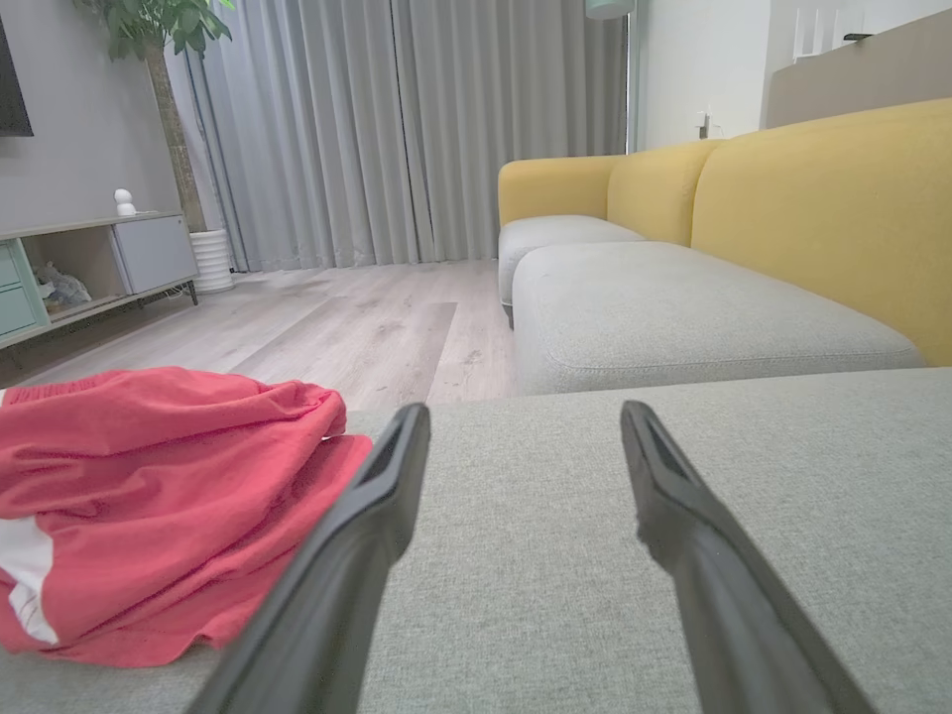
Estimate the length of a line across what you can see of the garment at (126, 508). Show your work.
Actual size ≈ 14.0 cm
Opposite edges: (108, 664), (142, 370)
Apparent size = sqrt((142 - 108)^2 + (664 - 370)^2) = 296 px
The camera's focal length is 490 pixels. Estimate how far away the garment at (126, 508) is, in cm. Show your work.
Depth = focal length * actual size / apparent size = 490 * 14.0 / 296 = 23.2 cm
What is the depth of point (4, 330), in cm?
155.8
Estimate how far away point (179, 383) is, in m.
0.266
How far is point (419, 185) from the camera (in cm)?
347.3
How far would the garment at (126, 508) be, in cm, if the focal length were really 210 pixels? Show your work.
Depth = focal length * actual size / apparent size = 210 * 14.0 / 296 = 9.9 cm
